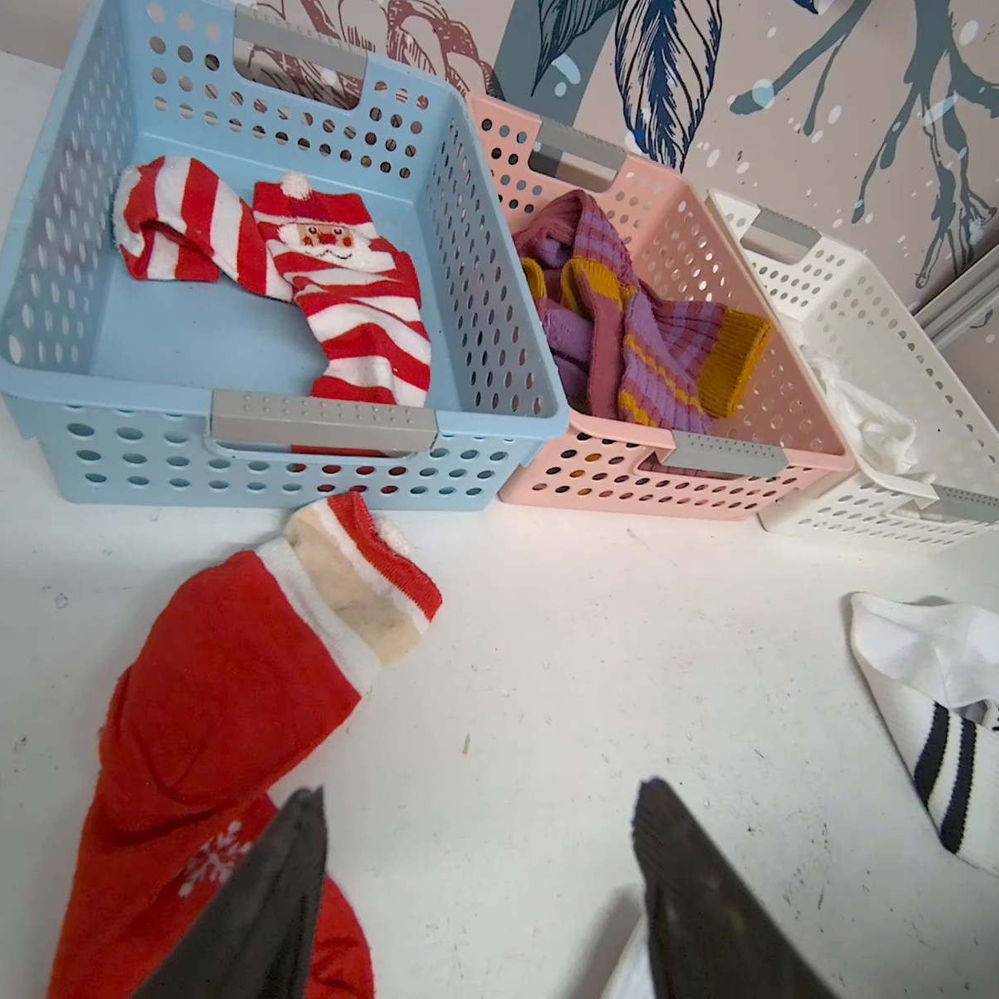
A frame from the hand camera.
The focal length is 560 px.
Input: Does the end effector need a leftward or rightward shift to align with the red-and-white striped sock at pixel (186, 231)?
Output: left
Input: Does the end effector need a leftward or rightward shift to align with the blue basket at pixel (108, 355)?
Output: left
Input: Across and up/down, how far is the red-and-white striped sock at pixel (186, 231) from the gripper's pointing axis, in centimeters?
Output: 15.0 to the left; 6.8 up
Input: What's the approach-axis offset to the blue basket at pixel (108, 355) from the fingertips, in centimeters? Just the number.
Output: 20.8
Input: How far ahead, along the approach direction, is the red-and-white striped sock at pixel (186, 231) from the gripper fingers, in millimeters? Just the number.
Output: 256
